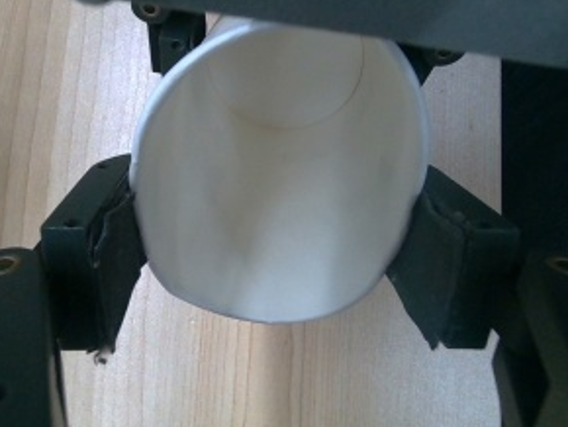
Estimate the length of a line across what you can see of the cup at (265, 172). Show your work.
Physical span ≈ 5.8 cm
Edge pixels: (134, 153), (415, 194)
Span in pixels = √((415 − 134)² + (194 − 153)²) = 284 px
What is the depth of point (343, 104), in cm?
12.5
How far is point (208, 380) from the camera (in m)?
0.189
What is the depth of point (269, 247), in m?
0.109
